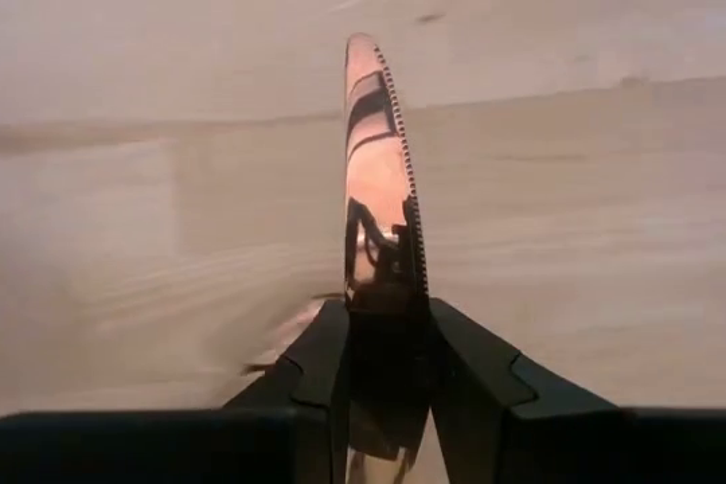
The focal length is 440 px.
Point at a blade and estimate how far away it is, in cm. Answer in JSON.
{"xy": [386, 268], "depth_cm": 9.3}
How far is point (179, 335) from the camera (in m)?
0.161
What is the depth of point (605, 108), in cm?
17.2
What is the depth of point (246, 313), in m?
0.162
